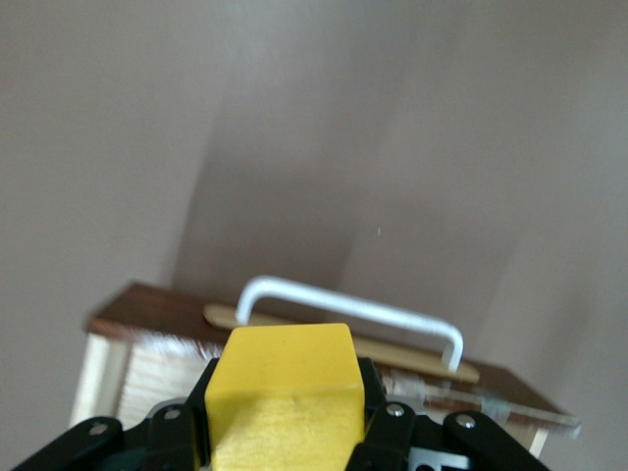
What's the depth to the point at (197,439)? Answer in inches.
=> 4.6 inches.
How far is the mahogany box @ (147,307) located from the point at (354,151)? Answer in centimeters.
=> 24.2 centimeters.
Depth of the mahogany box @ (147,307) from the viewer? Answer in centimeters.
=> 23.8 centimeters.
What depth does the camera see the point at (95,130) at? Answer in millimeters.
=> 349 millimeters.
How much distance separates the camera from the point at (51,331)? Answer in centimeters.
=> 38.6 centimeters.
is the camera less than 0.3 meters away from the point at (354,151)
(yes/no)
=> No.
